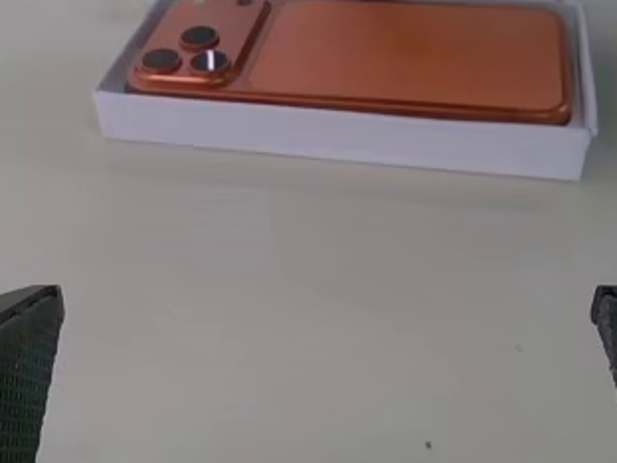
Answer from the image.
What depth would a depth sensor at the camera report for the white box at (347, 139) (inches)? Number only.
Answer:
10.7
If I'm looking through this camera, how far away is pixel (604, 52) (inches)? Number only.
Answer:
12.8
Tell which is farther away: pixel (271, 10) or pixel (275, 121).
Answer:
pixel (271, 10)
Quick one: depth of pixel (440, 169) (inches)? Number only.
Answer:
10.8
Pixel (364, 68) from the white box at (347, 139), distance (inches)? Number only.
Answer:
1.1
